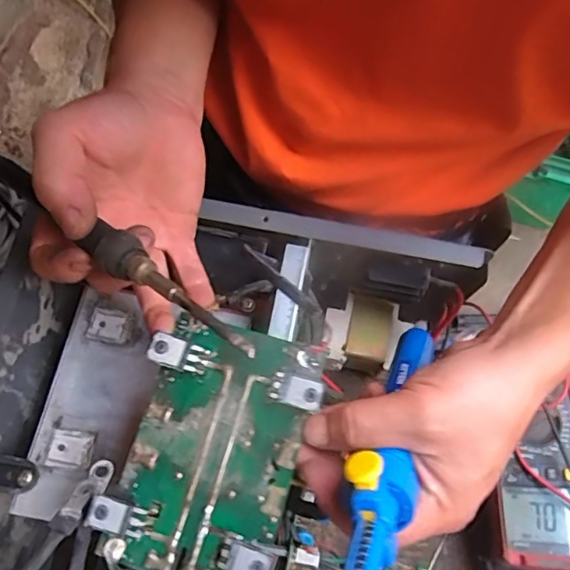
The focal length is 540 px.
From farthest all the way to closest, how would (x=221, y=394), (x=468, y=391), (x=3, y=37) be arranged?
(x=3, y=37)
(x=221, y=394)
(x=468, y=391)

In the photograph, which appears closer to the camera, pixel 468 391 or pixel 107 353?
pixel 468 391

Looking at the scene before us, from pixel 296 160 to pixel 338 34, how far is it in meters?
0.10

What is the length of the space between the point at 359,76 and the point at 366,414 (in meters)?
0.21

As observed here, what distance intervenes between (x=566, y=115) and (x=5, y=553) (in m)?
0.48

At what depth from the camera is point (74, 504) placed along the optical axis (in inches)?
11.00

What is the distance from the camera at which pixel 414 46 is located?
293 millimetres

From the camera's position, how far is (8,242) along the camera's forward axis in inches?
49.65

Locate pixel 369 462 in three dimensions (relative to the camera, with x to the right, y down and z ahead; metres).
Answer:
(0.037, 0.076, 0.233)

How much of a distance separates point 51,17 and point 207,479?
1703 mm

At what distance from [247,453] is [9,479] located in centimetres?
17.0

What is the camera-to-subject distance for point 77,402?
1.184 ft

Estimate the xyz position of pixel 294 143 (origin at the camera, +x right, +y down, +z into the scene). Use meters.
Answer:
(0.007, -0.104, 0.394)

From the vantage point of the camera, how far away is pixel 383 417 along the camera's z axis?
255 mm

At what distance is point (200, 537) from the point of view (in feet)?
0.89

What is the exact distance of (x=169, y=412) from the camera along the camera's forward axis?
287 millimetres

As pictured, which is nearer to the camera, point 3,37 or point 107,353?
point 107,353

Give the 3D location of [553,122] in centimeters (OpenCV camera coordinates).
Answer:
(15.4, -9.3, 29.8)

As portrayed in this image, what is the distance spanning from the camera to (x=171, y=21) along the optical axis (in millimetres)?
341

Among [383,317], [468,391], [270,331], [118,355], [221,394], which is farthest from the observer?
[383,317]

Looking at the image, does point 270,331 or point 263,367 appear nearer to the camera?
point 263,367

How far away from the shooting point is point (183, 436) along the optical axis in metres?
0.28
